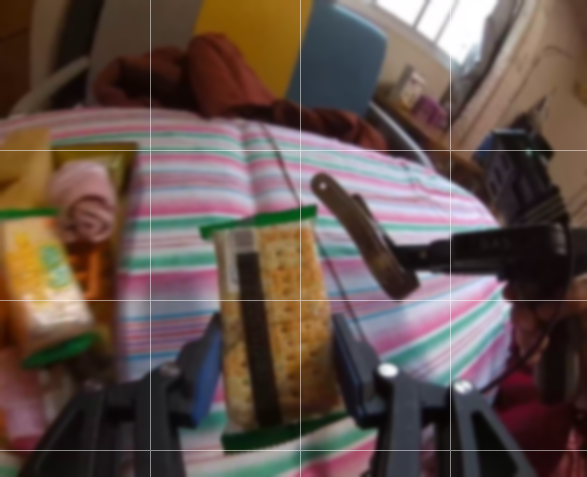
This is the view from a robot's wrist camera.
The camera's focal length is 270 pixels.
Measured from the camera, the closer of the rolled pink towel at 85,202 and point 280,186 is the rolled pink towel at 85,202.
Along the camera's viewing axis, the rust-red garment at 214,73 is 15 inches out.
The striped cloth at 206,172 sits 12 inches from the camera.
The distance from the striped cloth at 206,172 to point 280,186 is 4 inches.
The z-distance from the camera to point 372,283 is 11 inches.
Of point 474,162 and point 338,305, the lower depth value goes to point 338,305.
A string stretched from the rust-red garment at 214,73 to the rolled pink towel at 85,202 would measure 14 inches.
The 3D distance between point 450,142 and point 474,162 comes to 7 inches.
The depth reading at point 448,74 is 48 inches.
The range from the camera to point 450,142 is 46 inches.
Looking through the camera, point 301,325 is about 4 inches away.
